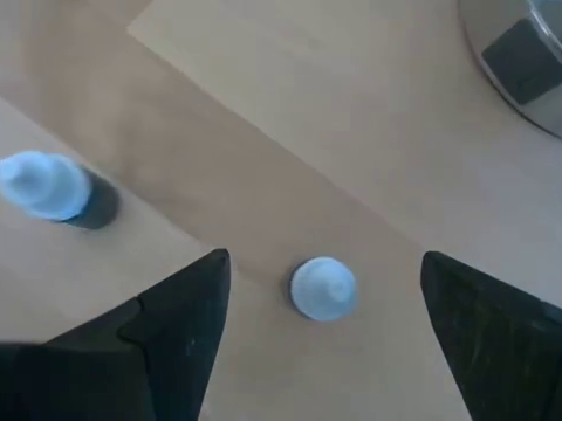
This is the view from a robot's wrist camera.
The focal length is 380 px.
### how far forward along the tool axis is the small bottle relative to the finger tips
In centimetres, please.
Approximately 2.1 cm

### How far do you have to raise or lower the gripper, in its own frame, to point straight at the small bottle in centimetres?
1.8 cm down

